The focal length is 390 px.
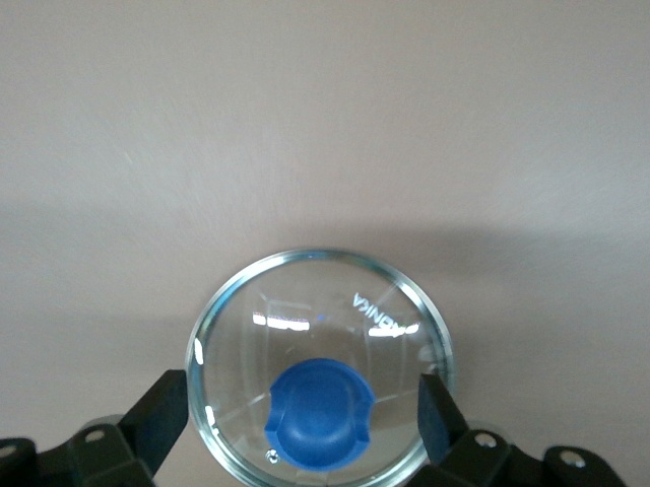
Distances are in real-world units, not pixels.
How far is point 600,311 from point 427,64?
0.20m

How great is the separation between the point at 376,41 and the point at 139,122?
15.8 centimetres

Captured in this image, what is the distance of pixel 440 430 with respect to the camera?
120 millimetres

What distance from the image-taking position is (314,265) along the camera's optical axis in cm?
25.2

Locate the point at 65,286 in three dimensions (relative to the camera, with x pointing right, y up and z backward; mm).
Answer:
(-170, -25, -253)

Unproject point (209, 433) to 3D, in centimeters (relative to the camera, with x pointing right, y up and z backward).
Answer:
(-7.7, -12.1, -25.4)

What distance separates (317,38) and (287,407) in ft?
0.71

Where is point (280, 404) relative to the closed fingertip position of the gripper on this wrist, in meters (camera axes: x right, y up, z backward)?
(-0.013, -0.015, -0.028)

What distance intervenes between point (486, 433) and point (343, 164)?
17.9 cm

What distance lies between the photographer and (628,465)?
261 mm

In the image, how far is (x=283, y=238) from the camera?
25.2 centimetres

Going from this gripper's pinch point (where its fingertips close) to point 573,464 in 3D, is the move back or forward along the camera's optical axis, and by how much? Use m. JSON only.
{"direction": "back", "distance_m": 0.071}

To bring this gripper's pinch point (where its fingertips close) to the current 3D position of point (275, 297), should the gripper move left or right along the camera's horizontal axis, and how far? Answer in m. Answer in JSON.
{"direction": "left", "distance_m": 0.023}

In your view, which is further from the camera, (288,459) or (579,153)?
(579,153)

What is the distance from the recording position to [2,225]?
0.25 m

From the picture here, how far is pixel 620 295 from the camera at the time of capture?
25.5 centimetres

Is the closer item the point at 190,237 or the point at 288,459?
the point at 288,459

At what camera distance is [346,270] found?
0.25 meters

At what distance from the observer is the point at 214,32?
0.24 metres

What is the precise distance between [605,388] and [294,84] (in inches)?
11.17

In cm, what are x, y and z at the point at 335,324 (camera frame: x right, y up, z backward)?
(0.5, -4.9, -25.4)

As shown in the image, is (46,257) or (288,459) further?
(46,257)

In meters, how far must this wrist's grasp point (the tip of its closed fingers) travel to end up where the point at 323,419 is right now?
0.04

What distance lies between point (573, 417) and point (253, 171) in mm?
265

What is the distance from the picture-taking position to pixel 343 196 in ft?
0.82
